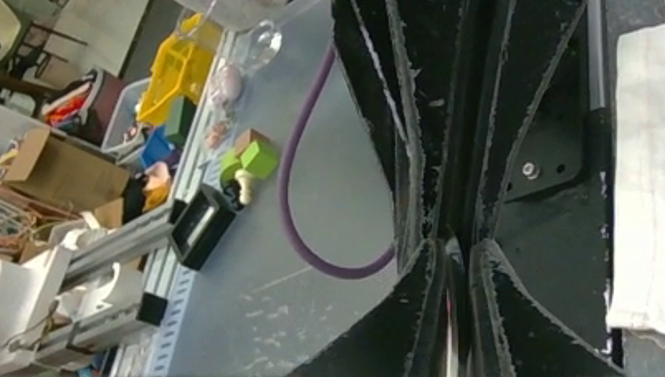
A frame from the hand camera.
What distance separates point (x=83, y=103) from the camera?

345.3 cm.

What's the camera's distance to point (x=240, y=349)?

It's roughly 62.4 cm from the lens.

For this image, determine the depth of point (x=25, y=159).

313.4 cm.

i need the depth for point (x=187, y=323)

Close to 71.7 cm.

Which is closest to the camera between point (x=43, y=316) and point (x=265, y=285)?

It's point (x=265, y=285).

